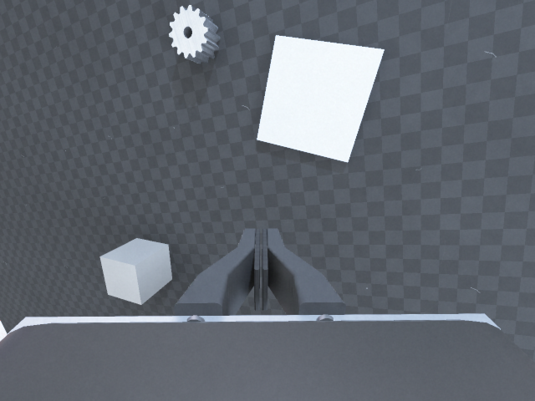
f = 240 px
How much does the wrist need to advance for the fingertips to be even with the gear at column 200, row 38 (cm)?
12.6 centimetres
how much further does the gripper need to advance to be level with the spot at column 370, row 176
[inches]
3.4 inches
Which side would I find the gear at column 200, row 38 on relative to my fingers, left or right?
left
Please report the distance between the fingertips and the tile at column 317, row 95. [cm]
13.2 centimetres
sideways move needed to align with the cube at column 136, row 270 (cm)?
left 13.0 centimetres
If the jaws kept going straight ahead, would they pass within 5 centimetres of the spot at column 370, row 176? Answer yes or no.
no
